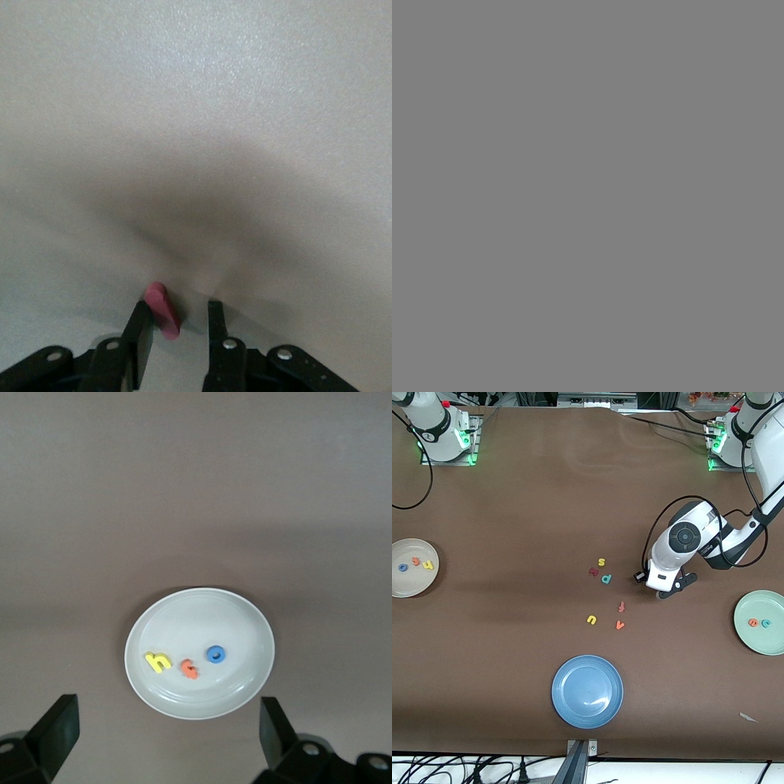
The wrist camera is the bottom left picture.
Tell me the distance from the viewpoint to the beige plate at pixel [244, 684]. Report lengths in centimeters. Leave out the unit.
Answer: 44.8
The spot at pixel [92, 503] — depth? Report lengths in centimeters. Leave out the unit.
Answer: 36.1
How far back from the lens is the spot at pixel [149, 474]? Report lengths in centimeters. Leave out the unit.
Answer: 35.7
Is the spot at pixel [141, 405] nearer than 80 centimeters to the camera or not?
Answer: Yes
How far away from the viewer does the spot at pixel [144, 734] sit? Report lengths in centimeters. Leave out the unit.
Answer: 47.5
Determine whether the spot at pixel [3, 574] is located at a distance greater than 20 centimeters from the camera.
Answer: Yes
